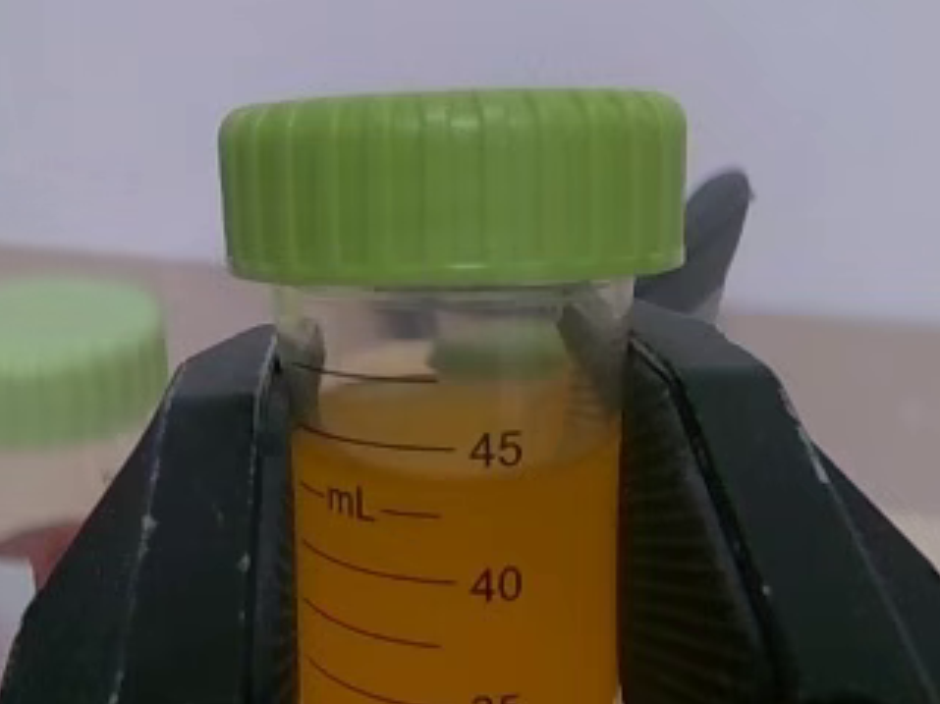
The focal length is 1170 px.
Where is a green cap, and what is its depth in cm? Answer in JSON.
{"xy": [449, 187], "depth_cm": 7.4}
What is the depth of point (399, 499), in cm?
8.2
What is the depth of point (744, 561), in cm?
6.5
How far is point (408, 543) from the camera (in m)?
0.082
